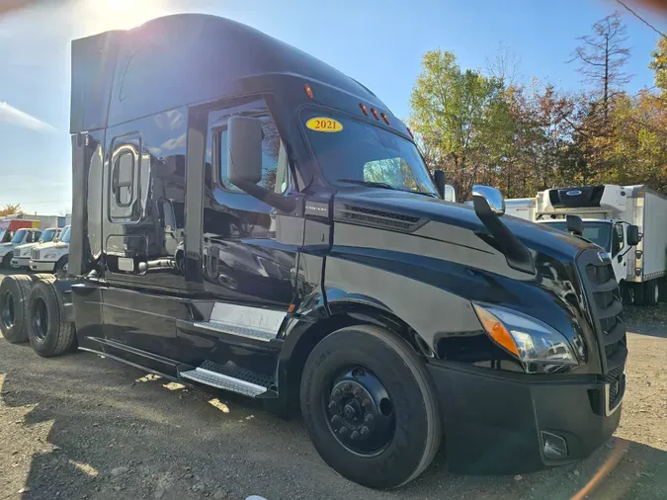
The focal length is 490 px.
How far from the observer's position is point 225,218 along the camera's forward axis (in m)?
3.69

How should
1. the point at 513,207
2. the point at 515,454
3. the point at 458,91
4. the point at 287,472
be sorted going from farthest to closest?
1. the point at 458,91
2. the point at 513,207
3. the point at 287,472
4. the point at 515,454

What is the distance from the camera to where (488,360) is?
8.38 ft

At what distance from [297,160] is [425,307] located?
1377 millimetres

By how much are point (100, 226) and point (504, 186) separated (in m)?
21.5

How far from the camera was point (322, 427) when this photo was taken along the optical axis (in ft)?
10.2

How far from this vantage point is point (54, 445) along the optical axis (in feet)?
11.8

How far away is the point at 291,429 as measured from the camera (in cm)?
393

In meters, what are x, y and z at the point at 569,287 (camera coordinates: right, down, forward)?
(1.29, 0.20, 2.67)

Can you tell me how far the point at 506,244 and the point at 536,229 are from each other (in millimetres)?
542

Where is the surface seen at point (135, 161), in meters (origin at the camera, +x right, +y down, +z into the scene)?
(-1.83, -0.82, 4.53)

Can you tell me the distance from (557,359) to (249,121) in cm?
230

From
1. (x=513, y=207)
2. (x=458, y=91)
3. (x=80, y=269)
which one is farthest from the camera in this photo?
(x=458, y=91)

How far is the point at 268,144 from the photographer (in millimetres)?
3516

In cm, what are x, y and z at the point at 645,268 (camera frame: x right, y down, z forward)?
(722, 42, 1132)

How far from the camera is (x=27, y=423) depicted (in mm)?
3984

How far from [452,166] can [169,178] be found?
61.7 feet

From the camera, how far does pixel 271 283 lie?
3424 millimetres

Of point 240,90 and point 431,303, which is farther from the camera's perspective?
point 240,90

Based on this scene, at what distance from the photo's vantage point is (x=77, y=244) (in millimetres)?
5238

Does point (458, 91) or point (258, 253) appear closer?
point (258, 253)

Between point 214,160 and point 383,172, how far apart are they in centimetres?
132

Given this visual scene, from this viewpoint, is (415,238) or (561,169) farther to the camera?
(561,169)
